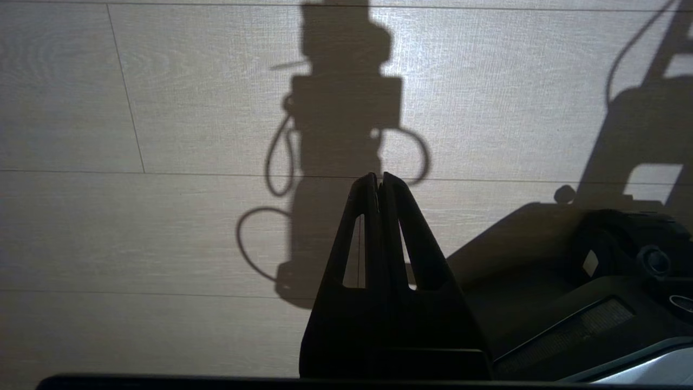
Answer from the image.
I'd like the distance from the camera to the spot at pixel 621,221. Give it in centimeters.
40.1 centimeters

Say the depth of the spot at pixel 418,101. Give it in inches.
16.3 inches

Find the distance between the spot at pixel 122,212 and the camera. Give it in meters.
0.486 meters

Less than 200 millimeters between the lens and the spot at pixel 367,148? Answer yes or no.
no

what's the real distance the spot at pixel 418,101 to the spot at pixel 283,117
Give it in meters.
0.162 meters

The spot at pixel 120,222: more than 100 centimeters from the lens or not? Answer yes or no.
no

